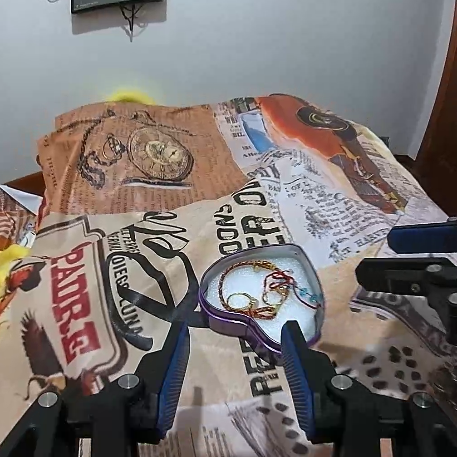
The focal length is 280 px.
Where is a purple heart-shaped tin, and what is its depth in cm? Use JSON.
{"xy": [217, 318], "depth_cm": 20.7}
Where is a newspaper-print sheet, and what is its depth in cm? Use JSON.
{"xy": [154, 157], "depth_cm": 45.7}
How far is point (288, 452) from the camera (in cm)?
15.3
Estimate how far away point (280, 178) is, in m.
0.38
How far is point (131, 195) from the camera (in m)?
0.41
